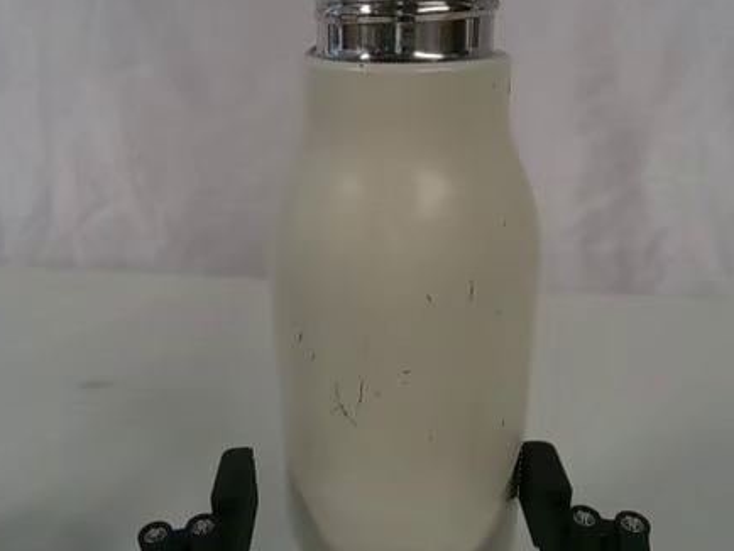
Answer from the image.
closer one? the thermos at (403, 325) / pixel (122, 376)
Tell me briefly.

the thermos at (403, 325)

Camera distance of pixel (5, 240), in m? Tell me briefly.

About 0.602 metres from the camera.

Is the gap between the camera and pixel (509, 39) smaller than 0.9 metres? Write 1 for yes and 0 for no.

1

What is the direct line distance between pixel (5, 240) and the thermos at (403, 325), in m? Tell me briefly.

It's about 0.580 metres.

